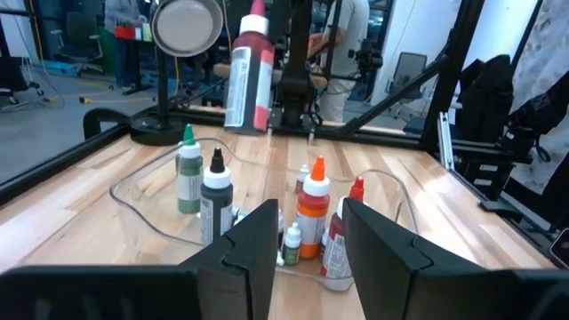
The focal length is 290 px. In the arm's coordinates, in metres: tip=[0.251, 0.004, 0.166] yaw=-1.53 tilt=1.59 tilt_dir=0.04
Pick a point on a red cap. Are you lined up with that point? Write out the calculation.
Red cap: pixel (358, 187)
Going straight down, the gripper lands: below the image
Gap right in the image: about 0.062 m
Gap up in the image: about 0.151 m
Image right, in the arm's axes = (cos(yaw), sin(yaw)) = (cos(-1.53), sin(-1.53)) = (0.041, -0.999)
Image up, in the arm's axes = (-sin(yaw), cos(yaw)) = (0.999, 0.041)
Move = gap right * image right + gap up * image up = 0.062 * (0.041, -0.999) + 0.151 * (0.999, 0.041) = (0.153, -0.056) m
Target = tip + move = (0.251, 0.004) + (0.153, -0.056) = (0.404, -0.052) m
Distance to move = sqrt(0.153^2 + (-0.056)^2) = 0.163 m
Lined up (within 0.02 m)? 0.163 >= 0.02, so no
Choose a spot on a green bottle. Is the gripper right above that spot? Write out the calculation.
Green bottle: pixel (190, 160)
Going straight down, the gripper lands: below the image
Gap right in the image: about -0.124 m
Gap up in the image: about 0.245 m
Image right, in the arm's axes = (cos(yaw), sin(yaw)) = (cos(-1.53), sin(-1.53)) = (0.041, -0.999)
Image up, in the arm's axes = (-sin(yaw), cos(yaw)) = (0.999, 0.041)
Move = gap right * image right + gap up * image up = -0.124 * (0.041, -0.999) + 0.245 * (0.999, 0.041) = (0.240, 0.134) m
Target = tip + move = (0.251, 0.004) + (0.240, 0.134) = (0.491, 0.138) m
Distance to move = sqrt(0.240^2 + 0.134^2) = 0.275 m
Lined up (within 0.02 m)? 0.275 >= 0.02, so no
